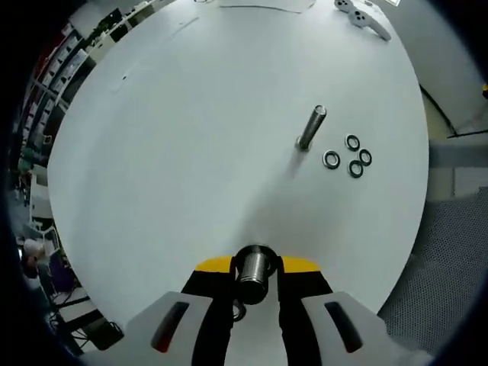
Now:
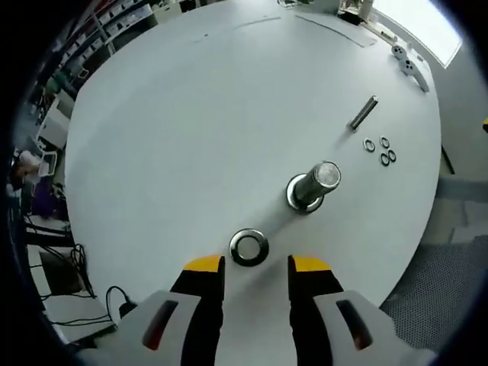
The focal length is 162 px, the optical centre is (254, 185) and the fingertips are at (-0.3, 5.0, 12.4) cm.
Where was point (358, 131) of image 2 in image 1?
[312, 148]
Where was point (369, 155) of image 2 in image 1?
[334, 172]
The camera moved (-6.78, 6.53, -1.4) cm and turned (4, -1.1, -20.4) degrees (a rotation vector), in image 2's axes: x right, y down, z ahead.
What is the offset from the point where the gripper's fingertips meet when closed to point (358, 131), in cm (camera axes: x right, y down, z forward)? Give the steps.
Match in image 1: (312, 148)
Lens distortion: too large to triangulate
Depth ≈ 16.9 cm
Right of the camera ≈ 13.6 cm
Down from the camera ≈ -7.0 cm
Offset = (right, down, depth) - fingertips = (13.6, -7.0, 16.9) - (-0.3, 5.0, 12.4) = (13.9, -12.0, 4.5) cm
Between the fingers? no
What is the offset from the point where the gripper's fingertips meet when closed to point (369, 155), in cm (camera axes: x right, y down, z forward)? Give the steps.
Match in image 1: (334, 172)
Lens distortion: too large to triangulate
Depth ≈ 16.0 cm
Right of the camera ≈ 14.2 cm
Down from the camera ≈ -3.7 cm
Offset = (right, down, depth) - fingertips = (14.2, -3.7, 16.0) - (-0.3, 5.0, 12.4) = (14.5, -8.7, 3.6) cm
Between the fingers? no
